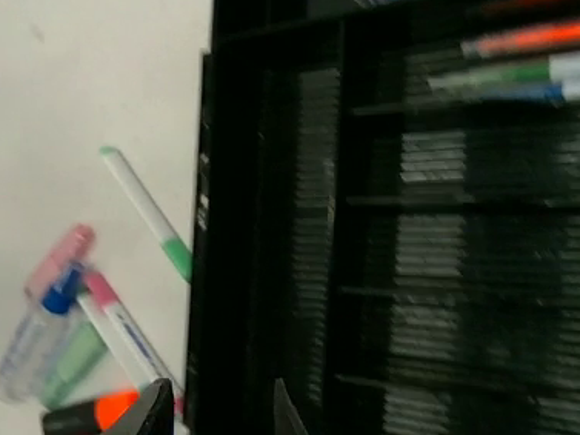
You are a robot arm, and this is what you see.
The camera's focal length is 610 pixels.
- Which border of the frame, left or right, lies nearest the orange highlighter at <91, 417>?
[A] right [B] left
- [B]
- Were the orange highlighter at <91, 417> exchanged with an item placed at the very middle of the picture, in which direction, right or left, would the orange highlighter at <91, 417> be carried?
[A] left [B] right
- [B]
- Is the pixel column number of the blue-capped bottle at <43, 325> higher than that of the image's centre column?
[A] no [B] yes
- [A]
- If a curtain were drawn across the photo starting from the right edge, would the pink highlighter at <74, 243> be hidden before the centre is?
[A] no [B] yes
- [A]
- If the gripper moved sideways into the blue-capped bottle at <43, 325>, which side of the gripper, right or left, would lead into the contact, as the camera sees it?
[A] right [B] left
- [B]
